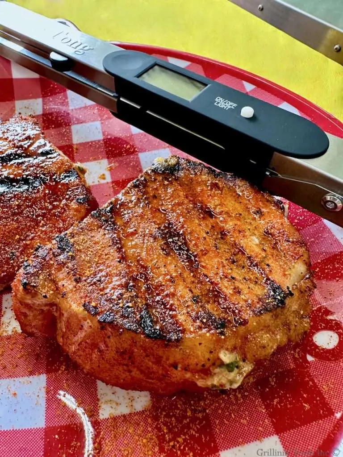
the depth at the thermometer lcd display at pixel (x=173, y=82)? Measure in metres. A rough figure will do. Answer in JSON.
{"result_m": 0.26}
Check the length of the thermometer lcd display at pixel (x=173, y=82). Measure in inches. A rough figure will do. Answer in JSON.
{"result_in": 1}
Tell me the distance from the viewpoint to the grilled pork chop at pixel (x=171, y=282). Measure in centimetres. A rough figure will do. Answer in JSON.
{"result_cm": 23}
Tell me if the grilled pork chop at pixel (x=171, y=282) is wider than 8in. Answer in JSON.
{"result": false}
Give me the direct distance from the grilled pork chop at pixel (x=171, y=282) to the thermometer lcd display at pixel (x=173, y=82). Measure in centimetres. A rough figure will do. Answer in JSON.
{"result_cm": 9}
